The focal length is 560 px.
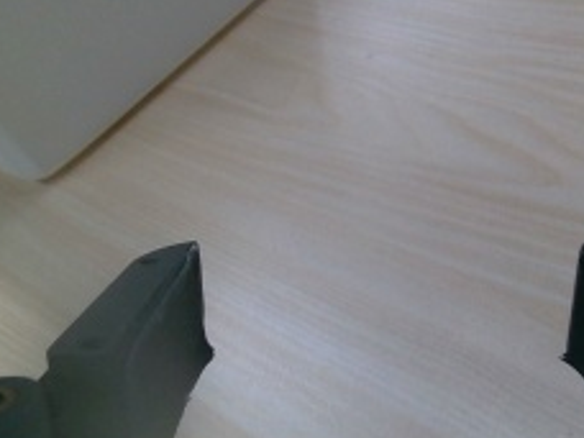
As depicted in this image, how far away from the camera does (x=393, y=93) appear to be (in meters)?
0.248

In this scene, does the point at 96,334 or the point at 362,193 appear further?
the point at 362,193

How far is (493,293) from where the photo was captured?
0.178 meters

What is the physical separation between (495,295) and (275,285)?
3.01 inches

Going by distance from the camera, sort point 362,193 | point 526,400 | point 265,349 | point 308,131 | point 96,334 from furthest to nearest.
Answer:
1. point 308,131
2. point 362,193
3. point 265,349
4. point 526,400
5. point 96,334

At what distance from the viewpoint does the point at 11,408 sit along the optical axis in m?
0.066

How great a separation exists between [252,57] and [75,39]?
0.084 m

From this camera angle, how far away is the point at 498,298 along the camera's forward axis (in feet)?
0.579

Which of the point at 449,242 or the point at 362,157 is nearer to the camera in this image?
the point at 449,242

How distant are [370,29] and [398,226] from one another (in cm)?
12.5

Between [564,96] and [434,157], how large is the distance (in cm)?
6.2

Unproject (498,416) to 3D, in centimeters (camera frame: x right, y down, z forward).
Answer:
(6.0, 5.7, 15.4)

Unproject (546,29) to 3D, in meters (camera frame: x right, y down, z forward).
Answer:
(0.117, -0.087, 0.250)

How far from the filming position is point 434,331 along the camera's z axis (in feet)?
0.574

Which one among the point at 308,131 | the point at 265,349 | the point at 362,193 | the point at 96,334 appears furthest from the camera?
the point at 308,131

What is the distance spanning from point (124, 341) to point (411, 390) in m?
0.117

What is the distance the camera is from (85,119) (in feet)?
0.857

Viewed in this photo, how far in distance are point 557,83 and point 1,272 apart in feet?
0.801

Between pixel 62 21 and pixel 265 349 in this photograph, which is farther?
pixel 62 21

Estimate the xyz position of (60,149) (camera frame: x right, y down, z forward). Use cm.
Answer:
(-10.2, -3.0, 25.8)

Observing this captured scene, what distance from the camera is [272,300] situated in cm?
19.7

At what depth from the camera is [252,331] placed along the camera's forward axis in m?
0.192

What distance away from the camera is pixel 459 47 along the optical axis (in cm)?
25.7
